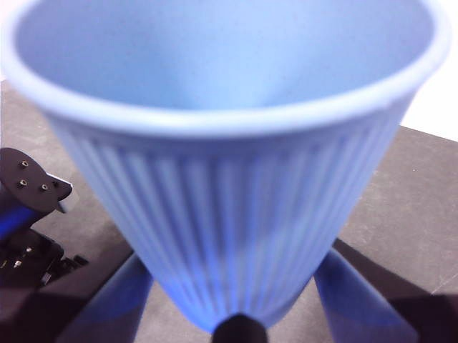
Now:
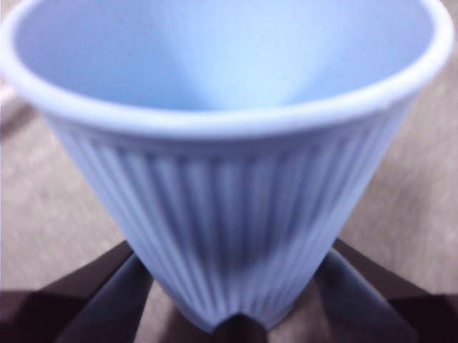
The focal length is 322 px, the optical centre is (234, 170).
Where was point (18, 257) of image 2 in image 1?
hidden
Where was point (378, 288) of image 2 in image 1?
on the gripper
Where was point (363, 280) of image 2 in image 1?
on the gripper
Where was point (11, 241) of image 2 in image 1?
hidden
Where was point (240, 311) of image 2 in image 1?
moved
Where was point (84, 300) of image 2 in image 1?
on the gripper
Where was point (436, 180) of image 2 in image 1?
hidden
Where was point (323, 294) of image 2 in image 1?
on the gripper
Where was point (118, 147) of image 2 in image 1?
on the gripper
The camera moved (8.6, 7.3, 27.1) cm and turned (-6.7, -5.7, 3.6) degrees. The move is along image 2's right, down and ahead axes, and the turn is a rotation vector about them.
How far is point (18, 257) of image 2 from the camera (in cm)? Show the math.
Same point in image 1: hidden, so can't triangulate
Estimated depth ≈ 15.8 cm
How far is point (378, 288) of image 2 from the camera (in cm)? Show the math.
Same point in image 1: it moves with the camera, so can't triangulate
Estimated depth ≈ 8.5 cm
